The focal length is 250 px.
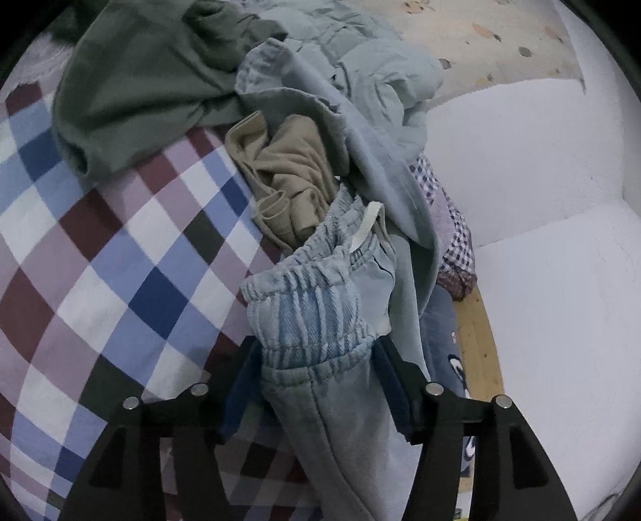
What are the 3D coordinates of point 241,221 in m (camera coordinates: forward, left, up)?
(0.162, 0.051, 0.039)

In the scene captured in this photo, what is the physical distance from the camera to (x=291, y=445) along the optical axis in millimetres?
145

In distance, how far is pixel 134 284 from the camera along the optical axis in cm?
8.6

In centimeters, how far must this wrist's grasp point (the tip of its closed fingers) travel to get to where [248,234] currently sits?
8.8

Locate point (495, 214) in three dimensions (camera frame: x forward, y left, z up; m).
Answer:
(1.272, -1.191, 0.414)

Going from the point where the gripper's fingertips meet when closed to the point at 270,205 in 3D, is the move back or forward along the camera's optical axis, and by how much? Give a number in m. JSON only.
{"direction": "forward", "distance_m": 0.050}

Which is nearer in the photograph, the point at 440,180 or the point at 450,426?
the point at 450,426

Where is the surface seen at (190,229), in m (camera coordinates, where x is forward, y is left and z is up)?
(0.119, 0.068, 0.026)

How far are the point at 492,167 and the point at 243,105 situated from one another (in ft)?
4.893

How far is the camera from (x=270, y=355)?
4.08 inches

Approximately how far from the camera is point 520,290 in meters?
1.113

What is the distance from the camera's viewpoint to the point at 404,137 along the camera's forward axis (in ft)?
1.533

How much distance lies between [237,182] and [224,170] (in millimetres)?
15

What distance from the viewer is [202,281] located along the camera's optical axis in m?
0.121

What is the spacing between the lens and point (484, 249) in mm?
1450

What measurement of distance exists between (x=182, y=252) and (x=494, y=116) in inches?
60.19

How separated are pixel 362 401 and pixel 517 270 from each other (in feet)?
5.546

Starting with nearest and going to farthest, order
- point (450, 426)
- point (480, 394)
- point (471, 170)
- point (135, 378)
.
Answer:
point (450, 426) < point (135, 378) < point (480, 394) < point (471, 170)

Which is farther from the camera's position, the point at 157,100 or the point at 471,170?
the point at 471,170

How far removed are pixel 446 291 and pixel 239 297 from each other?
4.161ft

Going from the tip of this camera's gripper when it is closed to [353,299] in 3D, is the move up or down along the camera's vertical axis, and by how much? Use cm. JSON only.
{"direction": "up", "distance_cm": 2.5}

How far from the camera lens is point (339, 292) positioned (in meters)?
0.109

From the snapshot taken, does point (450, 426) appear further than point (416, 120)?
No

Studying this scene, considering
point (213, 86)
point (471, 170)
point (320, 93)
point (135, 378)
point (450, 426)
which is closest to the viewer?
point (450, 426)

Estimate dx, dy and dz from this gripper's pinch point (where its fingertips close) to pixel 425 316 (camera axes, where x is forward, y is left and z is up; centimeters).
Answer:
(89.5, -49.6, -14.1)

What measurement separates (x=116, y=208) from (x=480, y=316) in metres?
1.497

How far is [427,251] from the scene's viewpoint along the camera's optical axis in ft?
0.981
